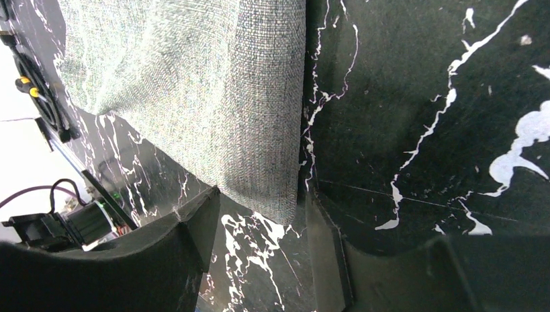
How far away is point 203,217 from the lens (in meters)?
0.118

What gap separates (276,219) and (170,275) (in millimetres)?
81

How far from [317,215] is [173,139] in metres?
0.123

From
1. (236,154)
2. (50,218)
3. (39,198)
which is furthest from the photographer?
(39,198)

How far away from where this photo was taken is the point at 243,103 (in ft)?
0.416

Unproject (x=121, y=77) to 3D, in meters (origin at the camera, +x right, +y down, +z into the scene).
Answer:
(-0.107, -0.055, 0.204)

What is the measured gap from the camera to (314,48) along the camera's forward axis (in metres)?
0.115

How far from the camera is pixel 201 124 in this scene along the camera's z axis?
6.57 inches

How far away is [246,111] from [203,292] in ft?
1.028

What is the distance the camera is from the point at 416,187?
0.111m

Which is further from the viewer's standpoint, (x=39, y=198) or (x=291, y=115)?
(x=39, y=198)

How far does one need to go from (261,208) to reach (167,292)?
8.3 cm

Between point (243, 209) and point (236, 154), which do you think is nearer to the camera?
point (236, 154)

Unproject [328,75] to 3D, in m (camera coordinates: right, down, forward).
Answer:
(0.021, -0.032, 0.116)

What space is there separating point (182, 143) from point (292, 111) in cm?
9.2

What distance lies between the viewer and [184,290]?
9.3 cm

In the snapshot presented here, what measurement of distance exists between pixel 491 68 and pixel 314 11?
0.200ft

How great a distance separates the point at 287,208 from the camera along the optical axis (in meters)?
0.152

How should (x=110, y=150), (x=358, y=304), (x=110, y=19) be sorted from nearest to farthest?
(x=358, y=304) → (x=110, y=19) → (x=110, y=150)

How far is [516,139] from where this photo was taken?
0.084 meters

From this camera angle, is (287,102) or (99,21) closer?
(287,102)

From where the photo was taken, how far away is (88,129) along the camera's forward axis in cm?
39.5

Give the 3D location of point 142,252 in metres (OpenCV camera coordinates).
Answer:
(-0.031, 0.022, 0.067)
